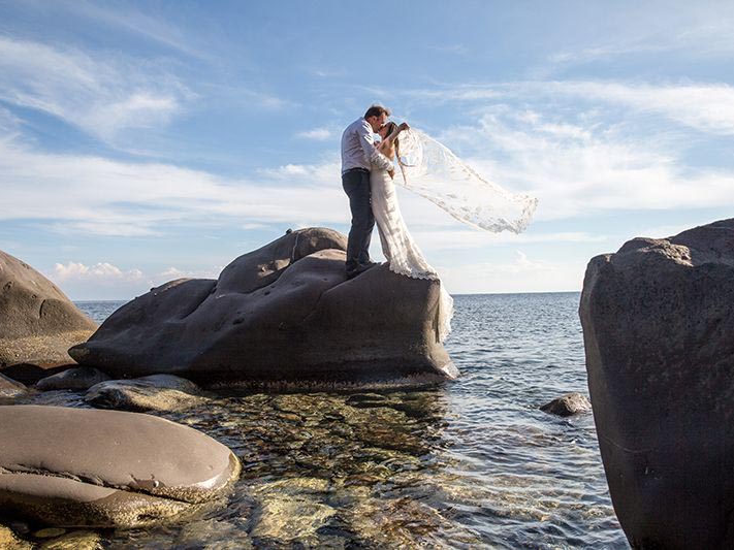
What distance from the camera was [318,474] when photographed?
16.4ft

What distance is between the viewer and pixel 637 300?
11.0 feet

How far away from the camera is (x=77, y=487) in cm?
397

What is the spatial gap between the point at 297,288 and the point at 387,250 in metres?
1.59

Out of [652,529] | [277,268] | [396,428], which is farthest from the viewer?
[277,268]

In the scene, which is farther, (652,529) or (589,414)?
(589,414)

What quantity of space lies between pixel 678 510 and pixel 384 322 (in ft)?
21.7

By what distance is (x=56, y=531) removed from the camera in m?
3.82

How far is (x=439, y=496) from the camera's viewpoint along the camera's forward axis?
4.50 metres

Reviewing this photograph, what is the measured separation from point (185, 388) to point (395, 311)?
11.3ft

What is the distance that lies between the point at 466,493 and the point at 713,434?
2186 mm

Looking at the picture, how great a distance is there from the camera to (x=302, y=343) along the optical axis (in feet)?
30.8

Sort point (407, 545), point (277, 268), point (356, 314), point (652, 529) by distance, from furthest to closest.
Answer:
point (277, 268), point (356, 314), point (407, 545), point (652, 529)

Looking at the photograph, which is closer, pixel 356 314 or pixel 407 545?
pixel 407 545

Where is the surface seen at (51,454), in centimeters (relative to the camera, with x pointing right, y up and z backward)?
(-220, -125, -412)

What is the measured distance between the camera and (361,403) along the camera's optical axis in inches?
316

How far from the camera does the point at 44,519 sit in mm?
3884

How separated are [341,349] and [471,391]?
2.16m

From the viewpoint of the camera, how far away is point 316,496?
4477 millimetres

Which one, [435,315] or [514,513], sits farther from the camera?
[435,315]

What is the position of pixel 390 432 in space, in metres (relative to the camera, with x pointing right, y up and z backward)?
(0.26, -1.75, -6.47)

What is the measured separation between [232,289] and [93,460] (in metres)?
6.64

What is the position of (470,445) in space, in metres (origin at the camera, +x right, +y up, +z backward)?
(1.07, -1.77, -6.04)
